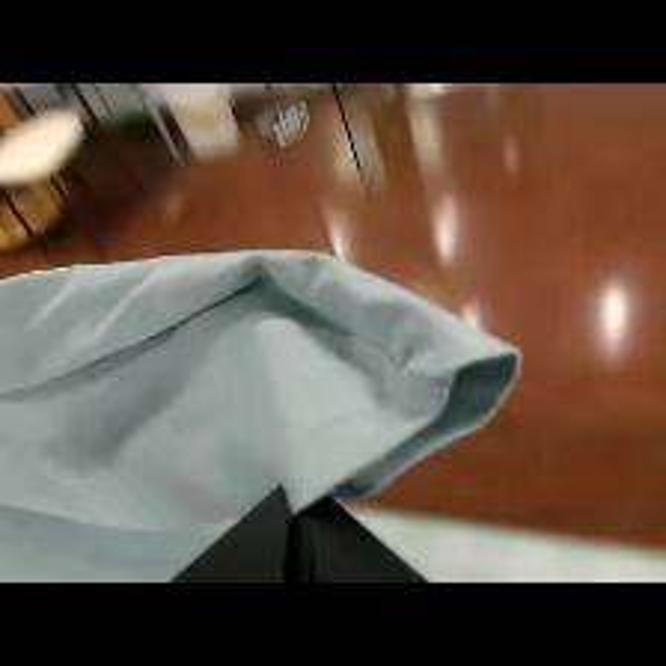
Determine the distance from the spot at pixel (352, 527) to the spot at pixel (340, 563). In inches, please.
0.9 in.
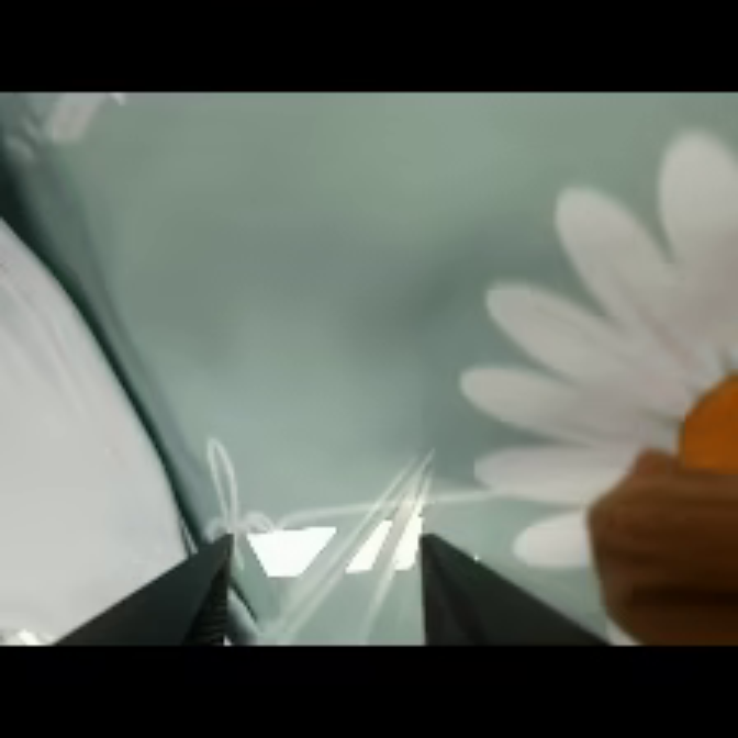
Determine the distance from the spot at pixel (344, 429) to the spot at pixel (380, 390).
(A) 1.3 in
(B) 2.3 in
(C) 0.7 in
C
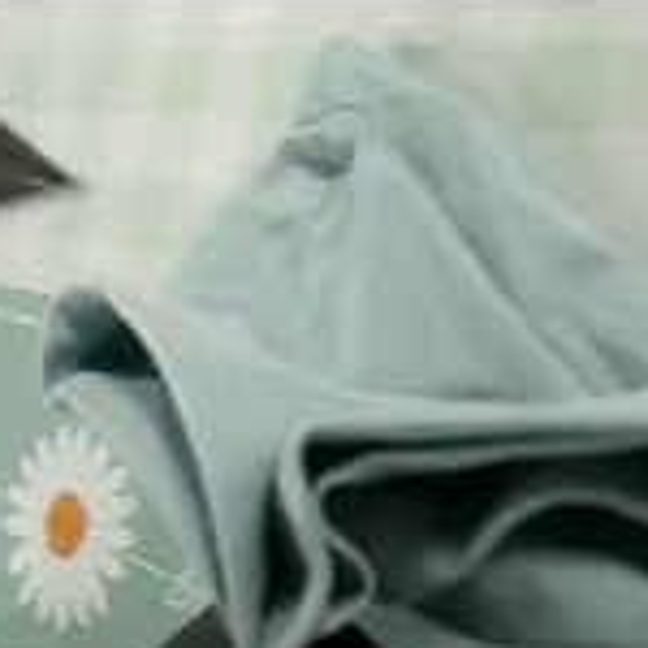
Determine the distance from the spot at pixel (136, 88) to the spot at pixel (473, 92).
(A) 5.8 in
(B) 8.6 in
B
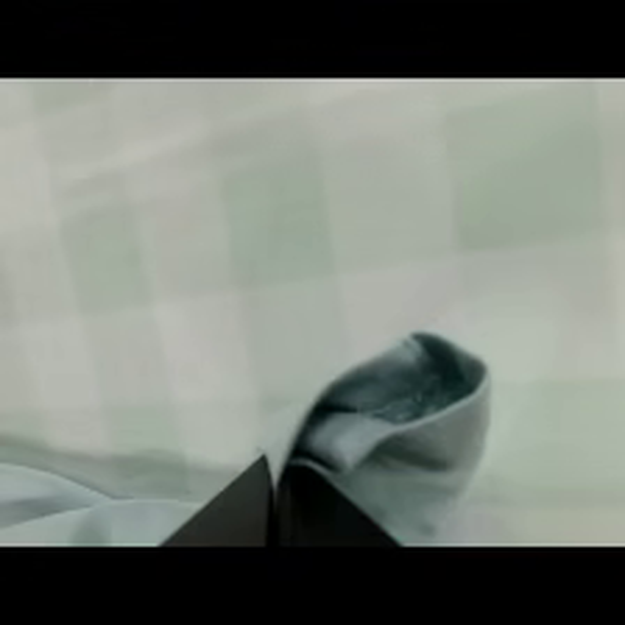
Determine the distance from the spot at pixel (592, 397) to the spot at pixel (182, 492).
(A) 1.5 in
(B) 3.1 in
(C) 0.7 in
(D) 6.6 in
D
